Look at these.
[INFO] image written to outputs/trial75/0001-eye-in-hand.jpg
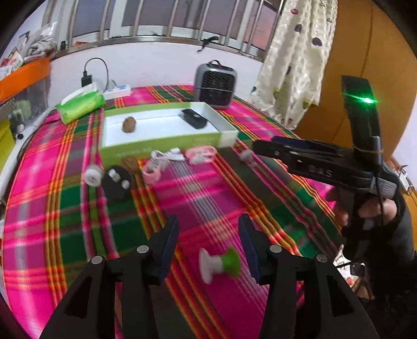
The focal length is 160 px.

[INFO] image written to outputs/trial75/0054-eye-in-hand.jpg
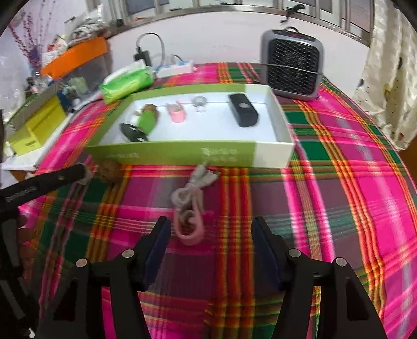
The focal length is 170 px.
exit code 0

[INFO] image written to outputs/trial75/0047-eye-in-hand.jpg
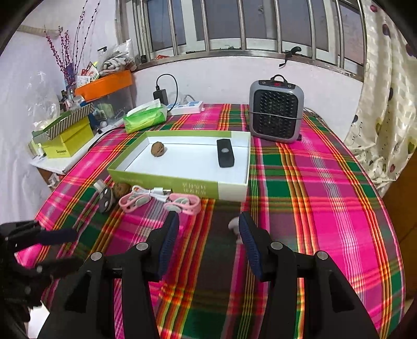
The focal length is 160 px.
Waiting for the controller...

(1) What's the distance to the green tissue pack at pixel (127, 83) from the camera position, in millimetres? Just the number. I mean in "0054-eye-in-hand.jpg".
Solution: 350
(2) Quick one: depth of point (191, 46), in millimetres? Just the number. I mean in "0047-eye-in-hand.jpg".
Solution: 524
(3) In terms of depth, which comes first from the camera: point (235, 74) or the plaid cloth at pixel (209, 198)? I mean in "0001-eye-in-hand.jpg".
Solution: plaid cloth at pixel (209, 198)
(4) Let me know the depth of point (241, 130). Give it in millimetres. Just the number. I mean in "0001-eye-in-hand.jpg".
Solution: 373
